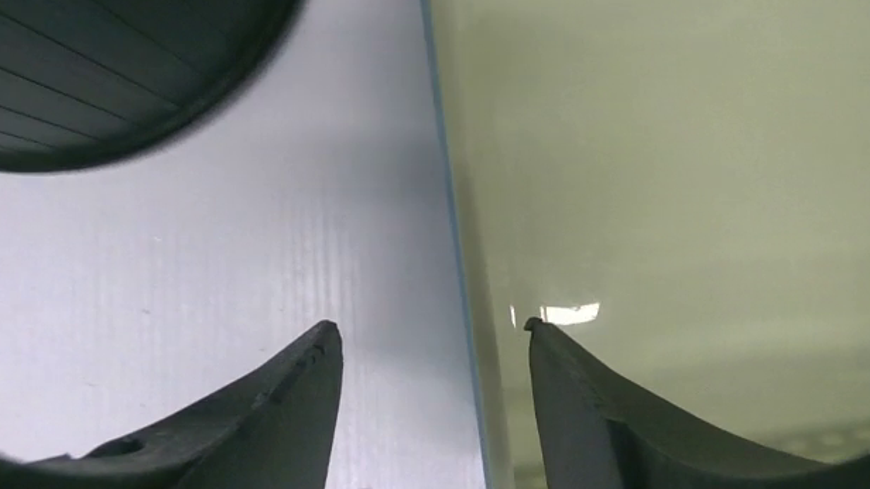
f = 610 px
the container at (x=740, y=86) fingertip range (centimetres) = 20
